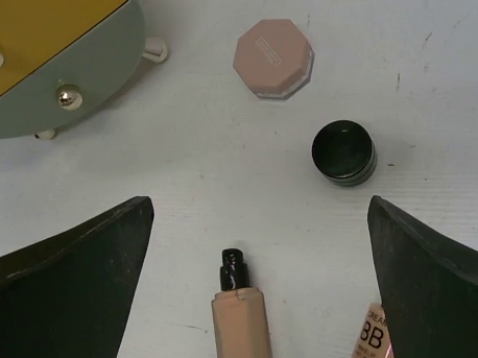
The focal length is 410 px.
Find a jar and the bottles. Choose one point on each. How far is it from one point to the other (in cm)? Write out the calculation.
Jar: at (344, 153), depth ≈ 29.8 cm
Bottles: at (242, 334), depth ≈ 29.0 cm
Offset across the image ≈ 14.9 cm
Depth offset = 29.8 - 29.0 = 0.8 cm
Distance = √(offset across the image² + depth offset²) = √(14.9² + 0.8²) = 14.9 cm
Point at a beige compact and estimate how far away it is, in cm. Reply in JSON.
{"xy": [273, 60], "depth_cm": 34.2}
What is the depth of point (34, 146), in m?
0.453
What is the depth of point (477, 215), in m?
0.287
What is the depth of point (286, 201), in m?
0.338
